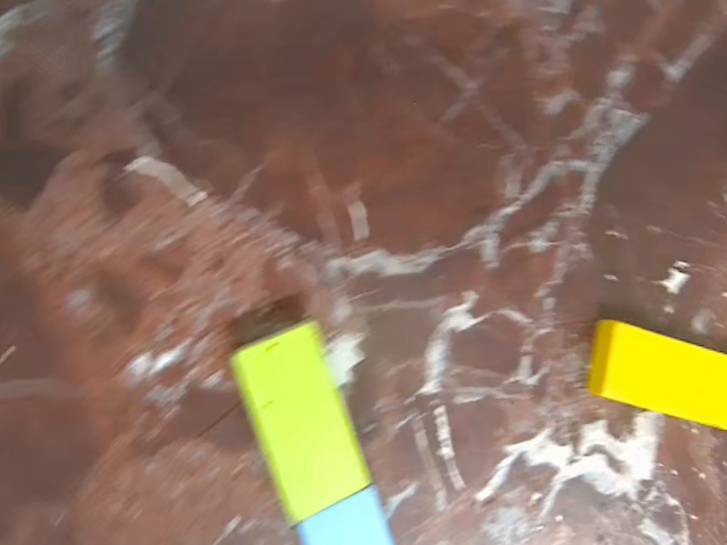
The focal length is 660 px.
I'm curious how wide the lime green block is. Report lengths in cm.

3.1 cm

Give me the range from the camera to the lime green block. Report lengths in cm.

It's 23.4 cm away.

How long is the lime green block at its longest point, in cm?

Somewhere around 6.0 cm.

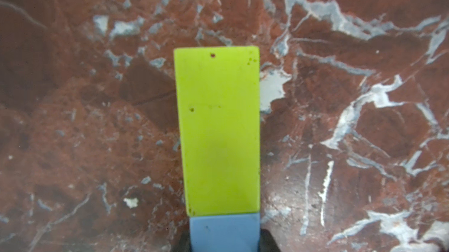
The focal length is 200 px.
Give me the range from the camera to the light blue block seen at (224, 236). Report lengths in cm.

It's 8.2 cm away.

